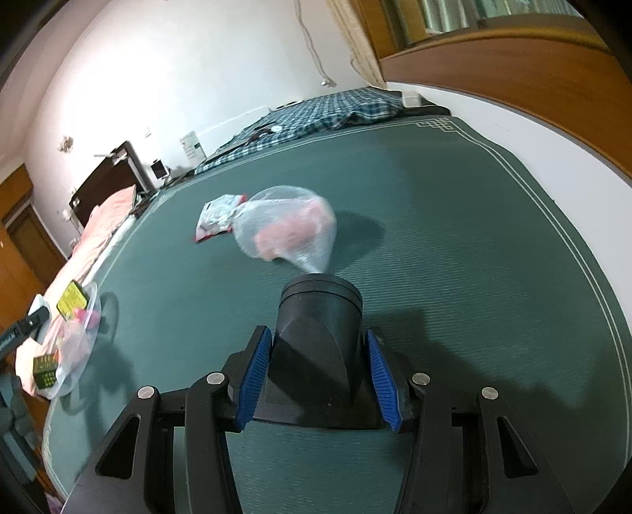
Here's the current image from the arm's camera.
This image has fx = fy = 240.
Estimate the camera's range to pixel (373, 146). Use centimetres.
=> approx. 34.1 cm
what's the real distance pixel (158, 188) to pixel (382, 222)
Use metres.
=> approx. 2.122 m
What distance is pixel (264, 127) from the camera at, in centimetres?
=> approx. 64.8 cm
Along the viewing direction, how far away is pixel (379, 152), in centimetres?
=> approx. 31.8 cm
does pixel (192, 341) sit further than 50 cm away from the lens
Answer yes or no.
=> no
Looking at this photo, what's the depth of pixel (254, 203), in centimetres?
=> approx. 19.1 cm
